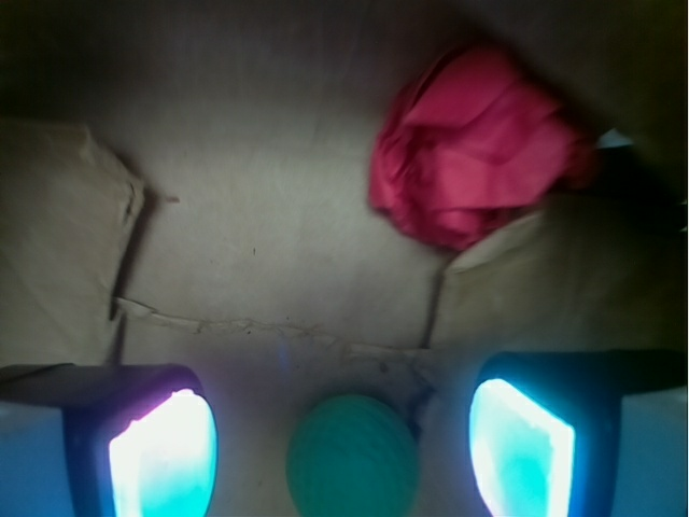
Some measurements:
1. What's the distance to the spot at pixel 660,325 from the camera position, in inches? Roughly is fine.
Maybe 4 inches.
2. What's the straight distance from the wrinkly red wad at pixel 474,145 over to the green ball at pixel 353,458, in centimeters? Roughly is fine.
About 8 centimeters, straight-line.
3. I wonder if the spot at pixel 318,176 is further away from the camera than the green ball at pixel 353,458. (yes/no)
yes
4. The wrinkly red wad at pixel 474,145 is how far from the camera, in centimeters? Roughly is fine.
Around 7 centimeters.
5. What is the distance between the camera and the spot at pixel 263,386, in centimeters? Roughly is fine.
The camera is 12 centimeters from the spot at pixel 263,386.
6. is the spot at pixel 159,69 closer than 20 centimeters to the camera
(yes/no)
yes
